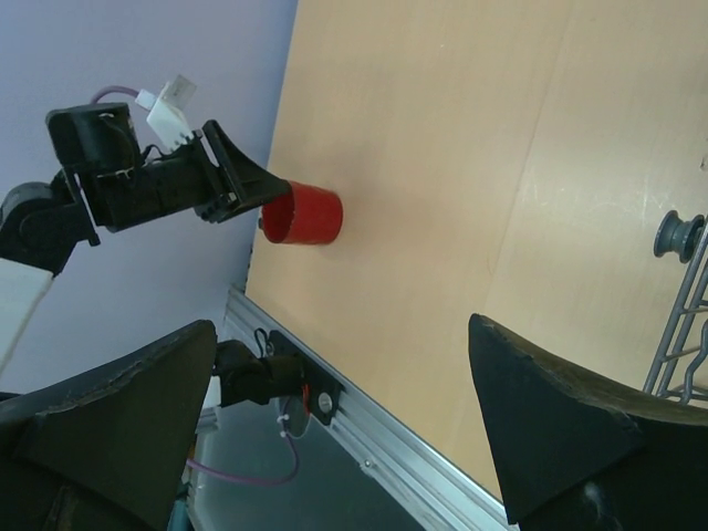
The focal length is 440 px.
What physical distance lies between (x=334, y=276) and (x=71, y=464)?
55.4 centimetres

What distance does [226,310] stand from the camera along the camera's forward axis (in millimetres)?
891

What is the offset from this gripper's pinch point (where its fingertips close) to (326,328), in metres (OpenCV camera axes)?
(-0.038, 0.067, 0.491)

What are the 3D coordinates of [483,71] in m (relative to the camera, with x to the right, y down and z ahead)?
(0.131, -0.203, 0.445)

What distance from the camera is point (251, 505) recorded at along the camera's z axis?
802mm

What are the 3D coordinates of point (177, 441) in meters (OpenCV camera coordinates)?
(-0.048, 0.047, 0.117)

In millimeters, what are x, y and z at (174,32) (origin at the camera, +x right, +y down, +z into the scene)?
(-283, -367, 673)

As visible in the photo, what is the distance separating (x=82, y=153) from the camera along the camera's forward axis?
385 millimetres

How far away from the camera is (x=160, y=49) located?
0.67 meters

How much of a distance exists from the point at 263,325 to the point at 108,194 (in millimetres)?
410

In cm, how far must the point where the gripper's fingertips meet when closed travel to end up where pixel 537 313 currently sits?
29.8

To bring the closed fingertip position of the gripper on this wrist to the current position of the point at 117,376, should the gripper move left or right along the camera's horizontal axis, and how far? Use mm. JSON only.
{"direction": "left", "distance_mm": 47}

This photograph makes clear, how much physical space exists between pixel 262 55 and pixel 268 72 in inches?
1.11

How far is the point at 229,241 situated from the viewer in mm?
845

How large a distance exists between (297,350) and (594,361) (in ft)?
1.45

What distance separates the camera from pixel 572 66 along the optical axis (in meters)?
0.38

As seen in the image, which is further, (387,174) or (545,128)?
(387,174)

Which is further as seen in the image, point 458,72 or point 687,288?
point 458,72

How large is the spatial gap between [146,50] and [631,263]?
27.76 inches

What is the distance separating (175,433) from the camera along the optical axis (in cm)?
11.7

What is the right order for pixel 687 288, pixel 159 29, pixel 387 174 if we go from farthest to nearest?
pixel 159 29 > pixel 387 174 > pixel 687 288

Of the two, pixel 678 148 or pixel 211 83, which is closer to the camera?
pixel 678 148

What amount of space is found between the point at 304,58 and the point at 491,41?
373 millimetres

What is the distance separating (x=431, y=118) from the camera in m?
0.50

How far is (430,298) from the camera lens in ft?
1.61

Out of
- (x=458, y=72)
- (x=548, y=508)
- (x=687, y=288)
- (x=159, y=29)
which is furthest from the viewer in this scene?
(x=159, y=29)

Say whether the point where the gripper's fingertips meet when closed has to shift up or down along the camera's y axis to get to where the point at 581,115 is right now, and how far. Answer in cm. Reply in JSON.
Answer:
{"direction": "up", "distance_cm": 15.0}
